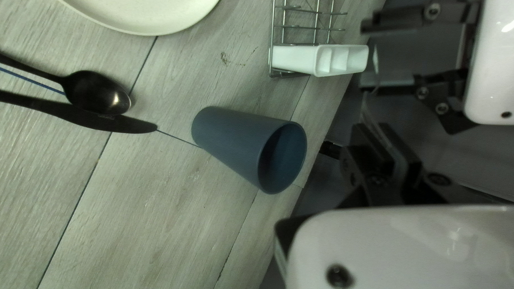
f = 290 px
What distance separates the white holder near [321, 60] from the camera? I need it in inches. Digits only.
16.1

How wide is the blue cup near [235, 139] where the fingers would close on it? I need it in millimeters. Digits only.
73

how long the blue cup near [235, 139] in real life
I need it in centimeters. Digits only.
15.6

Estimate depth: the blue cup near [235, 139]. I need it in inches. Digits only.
12.7

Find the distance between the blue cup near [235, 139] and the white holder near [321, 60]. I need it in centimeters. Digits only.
18.5

